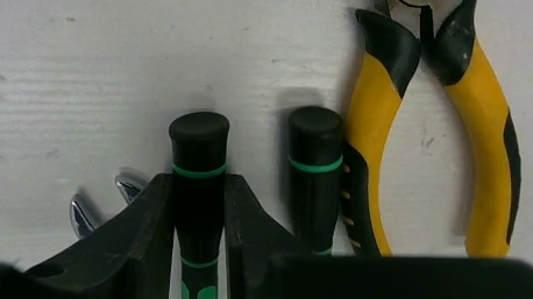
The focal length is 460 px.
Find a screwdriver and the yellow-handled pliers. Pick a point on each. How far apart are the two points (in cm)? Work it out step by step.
Screwdriver: pixel (314, 127), depth ≈ 13.3 cm
Yellow-handled pliers: pixel (426, 18), depth ≈ 12.3 cm
Gap across the image ≈ 4.1 cm
Depth gap = 13.3 − 12.3 = 1.0 cm
Total distance = √(gap across the image² + depth gap²) = √(4.1² + 1.0²) = 4.2 cm
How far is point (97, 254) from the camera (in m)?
0.082
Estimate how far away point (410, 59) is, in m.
0.125
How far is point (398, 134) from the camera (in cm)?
14.8
